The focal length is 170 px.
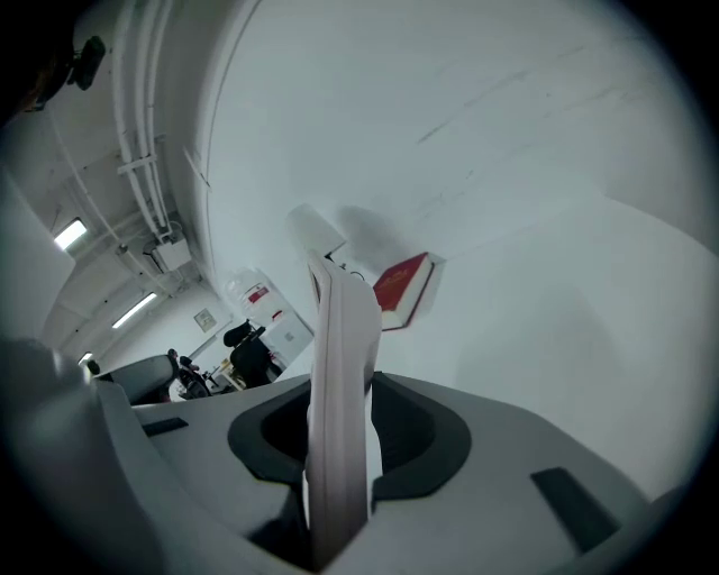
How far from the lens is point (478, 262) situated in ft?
1.110

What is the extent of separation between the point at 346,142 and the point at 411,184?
0.774ft

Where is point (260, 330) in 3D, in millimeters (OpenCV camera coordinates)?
(-886, 391, 1398)

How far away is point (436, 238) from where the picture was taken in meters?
0.443

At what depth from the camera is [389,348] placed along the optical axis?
0.302m

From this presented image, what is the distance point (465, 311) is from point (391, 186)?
14.81 inches

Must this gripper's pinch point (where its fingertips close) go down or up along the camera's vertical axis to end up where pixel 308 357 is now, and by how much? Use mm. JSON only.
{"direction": "down", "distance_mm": 163}

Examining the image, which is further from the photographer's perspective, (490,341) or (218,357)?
(218,357)

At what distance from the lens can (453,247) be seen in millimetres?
429

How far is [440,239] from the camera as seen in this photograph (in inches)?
17.24

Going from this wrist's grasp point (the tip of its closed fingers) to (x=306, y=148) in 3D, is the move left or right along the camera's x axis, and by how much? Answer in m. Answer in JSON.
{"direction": "left", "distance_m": 0.173}

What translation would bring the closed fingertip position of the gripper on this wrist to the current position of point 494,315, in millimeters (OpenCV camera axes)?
(204, -14, 97)

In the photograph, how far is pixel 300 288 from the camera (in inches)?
40.17

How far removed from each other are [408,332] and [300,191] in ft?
2.103

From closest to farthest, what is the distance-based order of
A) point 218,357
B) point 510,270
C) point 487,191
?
point 510,270 → point 487,191 → point 218,357

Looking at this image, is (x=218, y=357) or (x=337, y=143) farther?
(x=218, y=357)

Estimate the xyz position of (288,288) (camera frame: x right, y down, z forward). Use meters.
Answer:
(-0.478, 0.002, 1.121)

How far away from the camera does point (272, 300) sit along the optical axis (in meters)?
1.218

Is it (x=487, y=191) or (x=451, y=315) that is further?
(x=487, y=191)

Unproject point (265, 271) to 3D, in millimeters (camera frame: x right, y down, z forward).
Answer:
(-694, -125, 1189)

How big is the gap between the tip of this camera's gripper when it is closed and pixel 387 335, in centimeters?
24.8

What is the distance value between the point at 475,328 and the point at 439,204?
1.077 feet

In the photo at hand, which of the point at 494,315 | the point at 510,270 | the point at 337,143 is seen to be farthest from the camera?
the point at 337,143

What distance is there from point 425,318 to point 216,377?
5.276 m

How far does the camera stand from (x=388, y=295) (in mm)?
383

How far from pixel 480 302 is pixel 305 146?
2.258 ft

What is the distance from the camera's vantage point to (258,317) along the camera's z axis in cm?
116.7
